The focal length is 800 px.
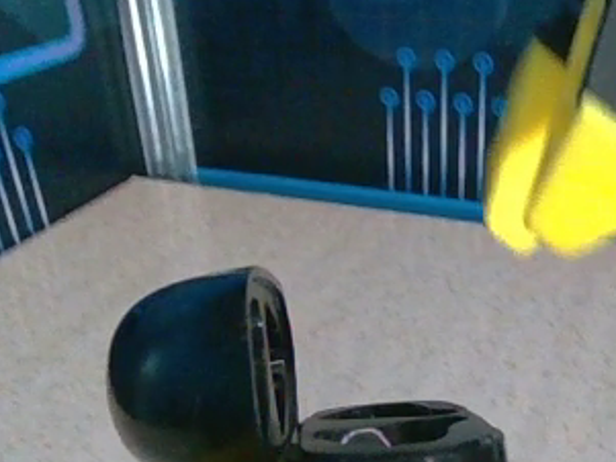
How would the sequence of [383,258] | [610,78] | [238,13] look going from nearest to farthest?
[610,78] → [383,258] → [238,13]

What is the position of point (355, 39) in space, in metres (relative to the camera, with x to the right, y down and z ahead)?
(0.045, -0.179, 0.755)

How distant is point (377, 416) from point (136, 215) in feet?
2.305

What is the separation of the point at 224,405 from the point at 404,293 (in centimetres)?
54.4

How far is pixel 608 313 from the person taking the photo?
21.79 inches

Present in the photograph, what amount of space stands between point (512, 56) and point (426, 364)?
31.4 centimetres

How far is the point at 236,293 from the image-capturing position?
70 millimetres

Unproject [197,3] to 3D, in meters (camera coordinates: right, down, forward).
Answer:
(-0.107, -0.225, 0.815)

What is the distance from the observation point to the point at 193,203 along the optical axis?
2.613 feet

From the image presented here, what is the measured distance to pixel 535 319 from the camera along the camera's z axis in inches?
21.83

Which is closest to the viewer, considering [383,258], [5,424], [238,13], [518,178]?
[518,178]

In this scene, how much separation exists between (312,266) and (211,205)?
170 millimetres

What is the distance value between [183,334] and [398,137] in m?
0.721

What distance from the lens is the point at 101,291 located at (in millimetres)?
648

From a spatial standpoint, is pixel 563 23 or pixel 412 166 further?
pixel 412 166

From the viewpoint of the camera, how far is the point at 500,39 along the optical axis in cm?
69.0

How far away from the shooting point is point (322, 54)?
0.777 meters

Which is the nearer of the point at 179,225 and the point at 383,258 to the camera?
the point at 383,258

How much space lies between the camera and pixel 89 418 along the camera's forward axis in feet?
1.647

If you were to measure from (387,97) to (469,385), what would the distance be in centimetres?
35.1

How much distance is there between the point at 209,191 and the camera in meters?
0.821

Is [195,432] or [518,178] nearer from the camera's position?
[195,432]

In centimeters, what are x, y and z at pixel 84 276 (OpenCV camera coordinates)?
(-17.9, 3.8, 67.2)
